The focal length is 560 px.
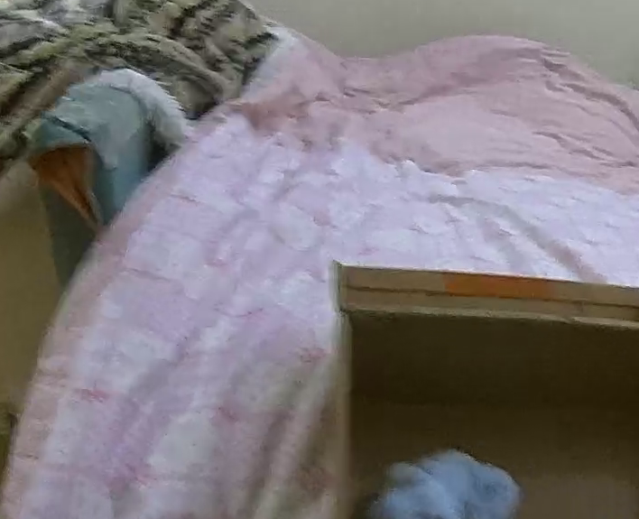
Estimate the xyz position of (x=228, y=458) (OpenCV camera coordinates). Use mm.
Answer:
(-66, 137, 368)

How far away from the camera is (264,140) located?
2.985 feet

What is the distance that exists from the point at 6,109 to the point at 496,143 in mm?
907

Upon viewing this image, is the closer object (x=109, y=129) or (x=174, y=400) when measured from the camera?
(x=174, y=400)

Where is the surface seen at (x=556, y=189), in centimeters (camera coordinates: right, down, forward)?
(40.3, -13.8, 90.6)

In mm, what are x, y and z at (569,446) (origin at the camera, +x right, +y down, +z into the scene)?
(171, 122, 337)

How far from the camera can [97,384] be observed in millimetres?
384

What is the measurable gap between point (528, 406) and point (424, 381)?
8.5cm

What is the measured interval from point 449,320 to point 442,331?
11 mm

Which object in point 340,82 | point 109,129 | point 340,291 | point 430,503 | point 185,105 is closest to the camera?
point 430,503

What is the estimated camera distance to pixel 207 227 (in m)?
0.572

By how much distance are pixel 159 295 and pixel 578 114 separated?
1178 millimetres

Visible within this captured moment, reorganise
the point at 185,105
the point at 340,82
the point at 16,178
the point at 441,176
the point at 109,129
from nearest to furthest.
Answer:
the point at 109,129 < the point at 16,178 < the point at 185,105 < the point at 441,176 < the point at 340,82

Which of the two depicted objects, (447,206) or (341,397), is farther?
(447,206)

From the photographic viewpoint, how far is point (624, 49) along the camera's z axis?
63.85 inches

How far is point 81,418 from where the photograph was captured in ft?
1.188

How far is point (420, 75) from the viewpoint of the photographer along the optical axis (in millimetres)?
1437

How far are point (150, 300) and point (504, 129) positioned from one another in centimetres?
99.0

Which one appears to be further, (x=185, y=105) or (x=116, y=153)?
(x=185, y=105)

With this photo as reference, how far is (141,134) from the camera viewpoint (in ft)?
2.085

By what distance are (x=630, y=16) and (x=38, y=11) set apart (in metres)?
1.720

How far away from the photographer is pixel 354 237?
2.205 feet

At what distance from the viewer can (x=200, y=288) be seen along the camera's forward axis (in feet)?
1.674
